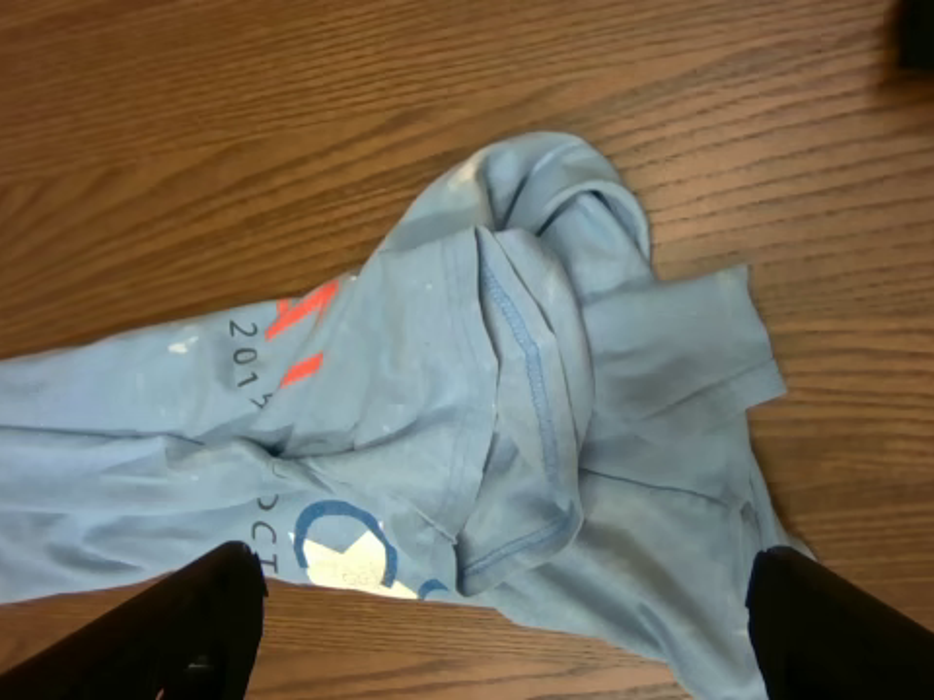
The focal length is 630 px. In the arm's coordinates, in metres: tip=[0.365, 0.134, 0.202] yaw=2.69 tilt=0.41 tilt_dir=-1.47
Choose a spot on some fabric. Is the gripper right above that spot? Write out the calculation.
Fabric: at (452, 426)
Where the gripper would land: (603, 389)
Gap right in the image ≈ -0.070 m
Gap up in the image ≈ -0.019 m
Image right, in the arm's axes = (cos(yaw), sin(yaw)) = (cos(2.69), sin(2.69)) = (-0.900, 0.436)
Image up, in the arm's axes = (-sin(yaw), cos(yaw)) = (-0.436, -0.900)
Move = gap right × image right + gap up × image up = -0.070 × (-0.900, 0.436) + (-0.019) × (-0.436, -0.900) = (0.071, -0.013) m
New position = tip + move = (0.365, 0.134) + (0.071, -0.013) = (0.436, 0.121) m
Length of the move = √(0.071² + (-0.013)²) = 0.072 m
Lined up (within 0.02 m)? 0.072 ≥ 0.02, so no
